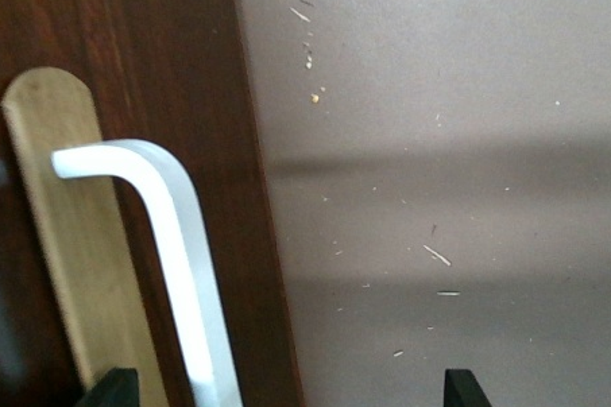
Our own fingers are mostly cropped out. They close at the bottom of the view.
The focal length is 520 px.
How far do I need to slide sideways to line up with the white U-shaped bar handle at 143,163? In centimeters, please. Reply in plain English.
The left/right gap between the gripper fingers and the white U-shaped bar handle at 143,163 measures 3.4 cm left.
